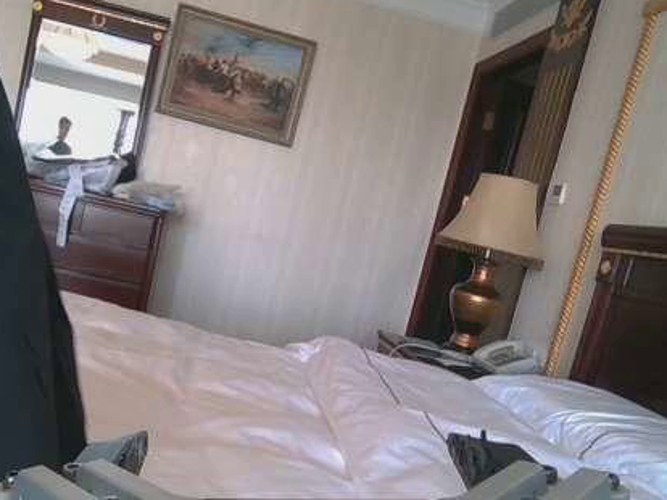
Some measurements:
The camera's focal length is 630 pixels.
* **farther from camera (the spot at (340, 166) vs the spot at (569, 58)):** the spot at (340, 166)
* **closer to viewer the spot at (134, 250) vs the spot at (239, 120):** the spot at (134, 250)
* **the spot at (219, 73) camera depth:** 367 cm
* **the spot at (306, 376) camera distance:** 159 cm
